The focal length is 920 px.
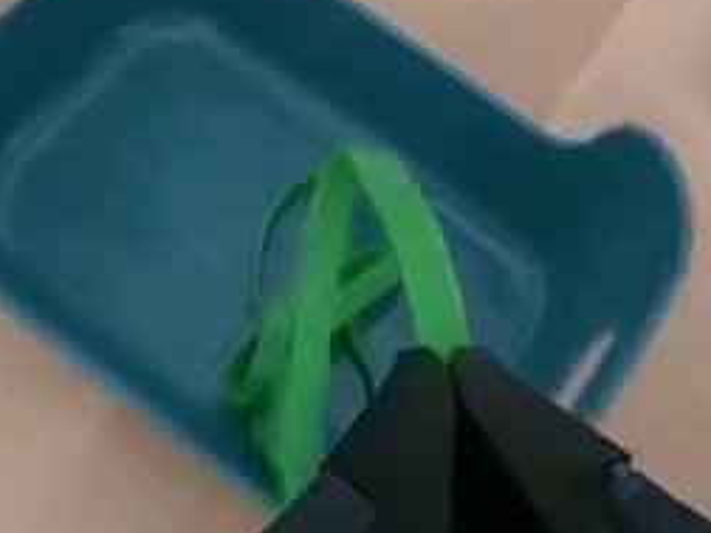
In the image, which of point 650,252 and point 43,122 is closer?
point 650,252

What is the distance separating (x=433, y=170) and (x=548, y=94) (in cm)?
4.5

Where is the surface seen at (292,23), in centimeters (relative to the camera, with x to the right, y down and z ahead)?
(-1.5, -5.9, 21.9)

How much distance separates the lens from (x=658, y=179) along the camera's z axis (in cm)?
17.8

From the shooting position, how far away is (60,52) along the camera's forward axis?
0.217m

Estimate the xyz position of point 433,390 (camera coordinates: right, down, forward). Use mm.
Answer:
(8, 12, 93)

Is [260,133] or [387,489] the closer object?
[387,489]

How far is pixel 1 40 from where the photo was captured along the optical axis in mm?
199

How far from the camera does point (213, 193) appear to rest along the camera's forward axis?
224 millimetres

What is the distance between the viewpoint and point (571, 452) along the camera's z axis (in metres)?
0.078

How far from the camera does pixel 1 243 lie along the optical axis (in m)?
0.210

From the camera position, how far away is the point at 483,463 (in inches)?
3.24

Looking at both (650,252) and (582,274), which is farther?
(582,274)

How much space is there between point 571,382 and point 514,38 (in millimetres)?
108

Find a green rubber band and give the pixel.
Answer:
(331,308)

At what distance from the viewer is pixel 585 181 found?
0.197 meters

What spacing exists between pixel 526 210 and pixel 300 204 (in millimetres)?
54

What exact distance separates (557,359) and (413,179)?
0.059 meters
